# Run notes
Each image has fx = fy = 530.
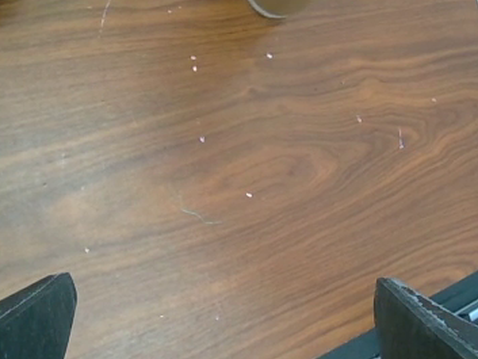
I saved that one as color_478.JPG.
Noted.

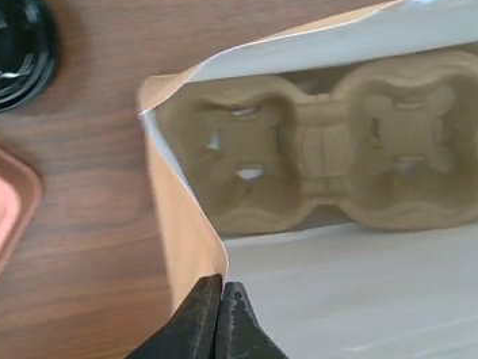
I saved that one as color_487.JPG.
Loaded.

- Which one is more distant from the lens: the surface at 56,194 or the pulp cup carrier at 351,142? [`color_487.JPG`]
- The surface at 56,194
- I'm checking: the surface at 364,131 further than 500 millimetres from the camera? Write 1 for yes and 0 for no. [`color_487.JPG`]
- 0
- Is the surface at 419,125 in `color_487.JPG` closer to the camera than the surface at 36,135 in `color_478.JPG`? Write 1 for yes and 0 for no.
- 1
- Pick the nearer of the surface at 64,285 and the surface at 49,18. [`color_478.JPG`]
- The surface at 64,285
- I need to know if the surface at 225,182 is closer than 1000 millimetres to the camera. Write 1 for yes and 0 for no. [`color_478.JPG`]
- 1
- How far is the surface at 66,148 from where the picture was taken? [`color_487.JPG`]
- 388 millimetres
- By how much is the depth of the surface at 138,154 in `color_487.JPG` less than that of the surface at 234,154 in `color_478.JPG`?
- 80 millimetres
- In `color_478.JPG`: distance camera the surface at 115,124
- 427 millimetres
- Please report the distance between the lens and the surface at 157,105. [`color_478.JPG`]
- 448 millimetres
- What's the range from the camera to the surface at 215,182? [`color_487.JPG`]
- 346 millimetres
